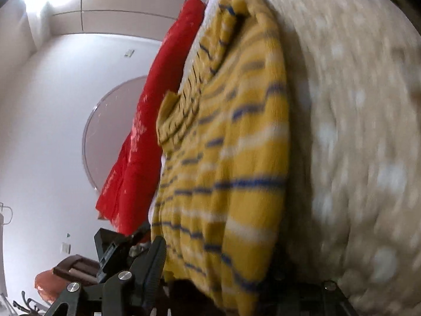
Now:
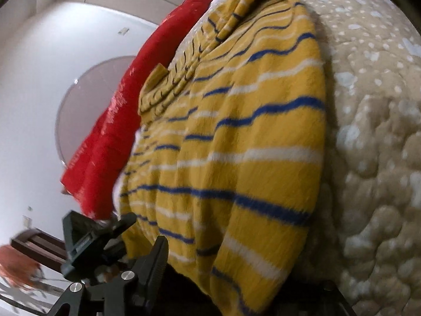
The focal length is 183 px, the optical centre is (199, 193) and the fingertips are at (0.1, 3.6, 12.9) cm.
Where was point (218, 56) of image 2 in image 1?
[214, 91]
